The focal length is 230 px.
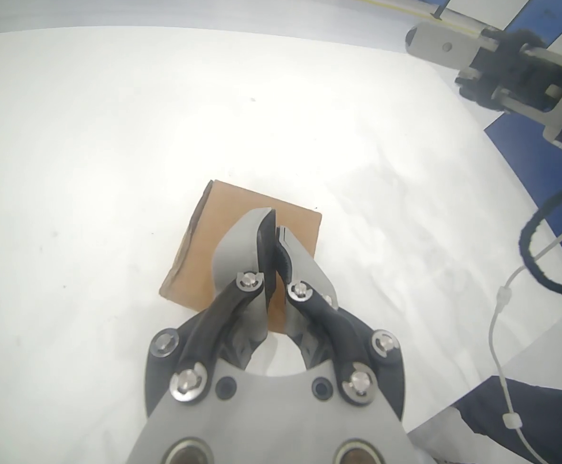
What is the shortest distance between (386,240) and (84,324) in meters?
0.30

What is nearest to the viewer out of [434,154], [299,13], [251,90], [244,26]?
[251,90]

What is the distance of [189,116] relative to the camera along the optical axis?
0.28 metres

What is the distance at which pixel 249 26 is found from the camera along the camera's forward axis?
160.6cm

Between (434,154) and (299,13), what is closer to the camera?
(434,154)

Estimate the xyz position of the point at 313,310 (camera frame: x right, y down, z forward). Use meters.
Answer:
(0.012, 0.028, 0.082)

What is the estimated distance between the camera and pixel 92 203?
8.05 inches

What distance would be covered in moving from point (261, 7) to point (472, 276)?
2.46 metres

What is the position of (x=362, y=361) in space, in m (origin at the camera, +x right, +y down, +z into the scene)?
(0.024, 0.038, 0.065)

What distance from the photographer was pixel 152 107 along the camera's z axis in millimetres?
270

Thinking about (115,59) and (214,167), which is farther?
(115,59)

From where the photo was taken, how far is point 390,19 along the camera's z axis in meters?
2.35

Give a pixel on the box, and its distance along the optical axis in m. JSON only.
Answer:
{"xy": [201, 253], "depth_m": 0.133}

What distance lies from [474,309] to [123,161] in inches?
16.96

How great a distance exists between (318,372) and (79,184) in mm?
267

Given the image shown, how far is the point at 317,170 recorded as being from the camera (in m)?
0.29

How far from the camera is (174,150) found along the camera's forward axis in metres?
0.25

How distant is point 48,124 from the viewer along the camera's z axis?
22.6cm
